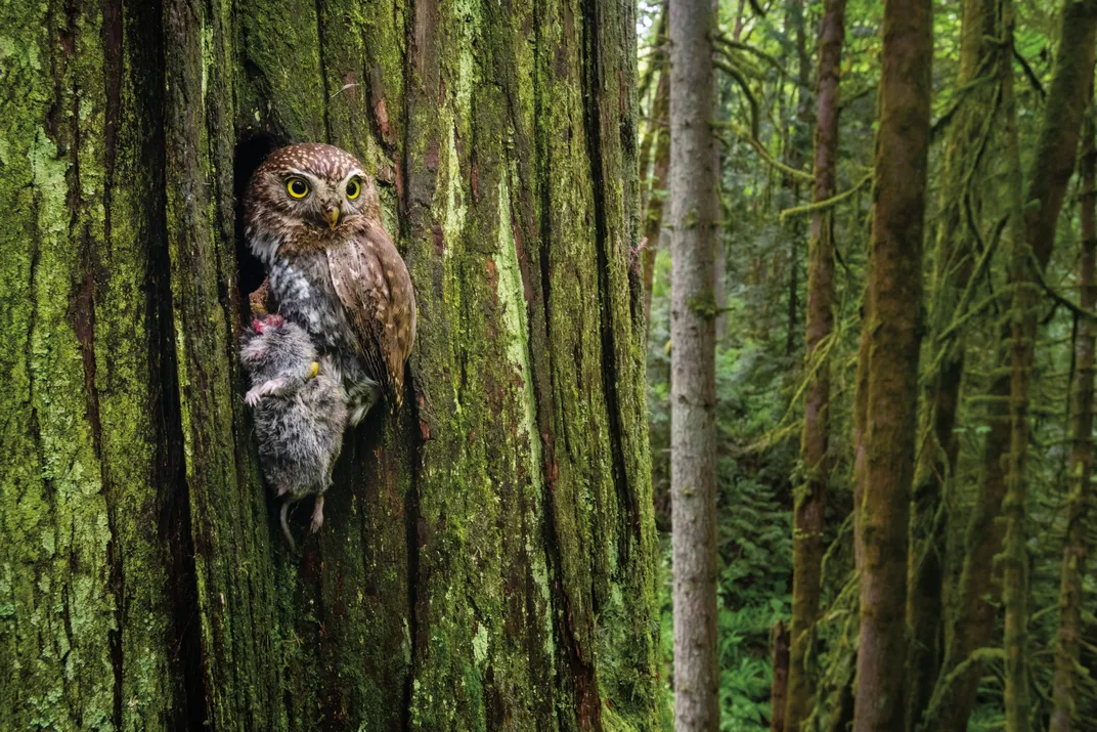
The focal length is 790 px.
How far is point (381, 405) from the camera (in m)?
0.435
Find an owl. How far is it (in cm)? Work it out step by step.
Location: (334, 267)
Edge pixels: (286, 148), (393, 407)
Size in pixels = sqrt((393 - 286)^2 + (407 - 148)^2) = 280 px
Physical size ≈ 15.5 cm
Depth = focal length * physical size / size in pixels = 790 * 15.5 / 280 = 43.7 cm
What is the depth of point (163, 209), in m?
0.387
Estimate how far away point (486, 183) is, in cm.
45.7
